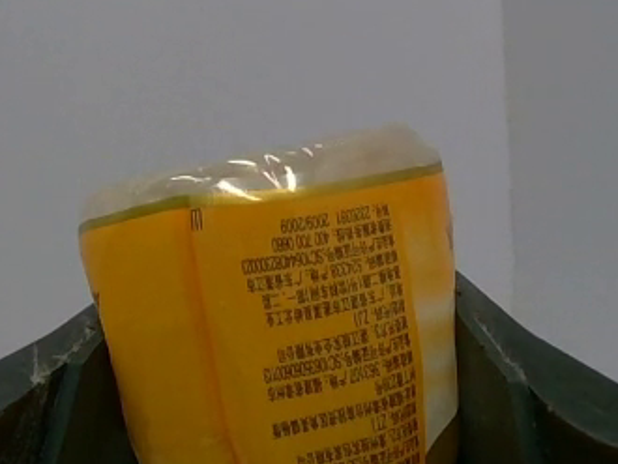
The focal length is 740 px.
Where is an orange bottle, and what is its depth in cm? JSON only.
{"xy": [287, 395], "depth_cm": 10.4}
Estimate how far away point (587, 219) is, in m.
0.549
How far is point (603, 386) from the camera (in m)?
0.090
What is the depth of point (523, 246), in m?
0.628
